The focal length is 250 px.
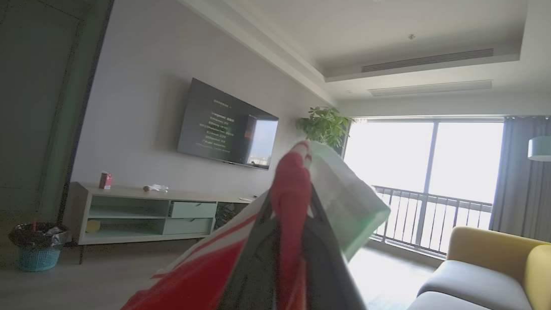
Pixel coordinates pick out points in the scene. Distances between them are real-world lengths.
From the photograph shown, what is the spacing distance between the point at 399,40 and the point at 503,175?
5.810ft

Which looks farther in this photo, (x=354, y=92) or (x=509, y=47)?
(x=354, y=92)

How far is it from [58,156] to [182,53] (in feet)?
3.95

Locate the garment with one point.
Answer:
[291,185]

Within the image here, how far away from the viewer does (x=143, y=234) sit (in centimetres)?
197.4

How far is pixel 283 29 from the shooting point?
8.574 ft

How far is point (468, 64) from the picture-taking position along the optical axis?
216.4 centimetres

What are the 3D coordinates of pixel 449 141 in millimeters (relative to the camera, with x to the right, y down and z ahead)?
(2101, -158, 2906)

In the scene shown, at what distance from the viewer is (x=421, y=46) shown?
233.8 centimetres

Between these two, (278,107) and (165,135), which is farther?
(278,107)

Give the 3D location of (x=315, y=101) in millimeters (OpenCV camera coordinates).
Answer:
(562, -742, 3439)

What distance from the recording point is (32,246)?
1414mm

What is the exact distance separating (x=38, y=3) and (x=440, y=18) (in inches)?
127.34

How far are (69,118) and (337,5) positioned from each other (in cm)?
228.8

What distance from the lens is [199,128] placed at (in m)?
2.22

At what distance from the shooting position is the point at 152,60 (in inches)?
77.62

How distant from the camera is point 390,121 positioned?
134.79 inches

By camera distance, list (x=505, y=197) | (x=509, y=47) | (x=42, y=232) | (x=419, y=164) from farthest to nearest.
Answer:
(x=419, y=164) → (x=505, y=197) → (x=509, y=47) → (x=42, y=232)
